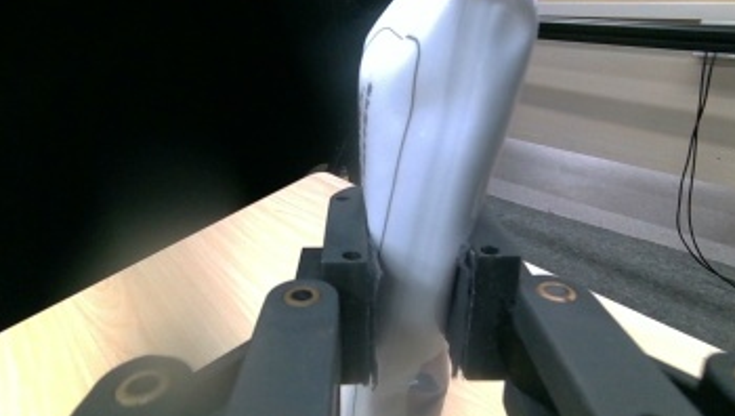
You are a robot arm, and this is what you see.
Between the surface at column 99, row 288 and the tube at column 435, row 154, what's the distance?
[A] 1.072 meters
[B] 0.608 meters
[B] 0.608 meters
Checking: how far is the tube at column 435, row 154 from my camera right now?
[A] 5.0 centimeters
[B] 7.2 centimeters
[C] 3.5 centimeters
[B] 7.2 centimeters
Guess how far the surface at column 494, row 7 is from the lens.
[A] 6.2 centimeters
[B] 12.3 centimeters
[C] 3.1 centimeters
[A] 6.2 centimeters
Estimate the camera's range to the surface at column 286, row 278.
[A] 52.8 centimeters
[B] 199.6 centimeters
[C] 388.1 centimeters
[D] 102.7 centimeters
[A] 52.8 centimeters
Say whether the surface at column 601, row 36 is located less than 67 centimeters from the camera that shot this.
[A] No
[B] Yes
[A] No
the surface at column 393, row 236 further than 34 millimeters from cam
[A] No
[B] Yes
[B] Yes
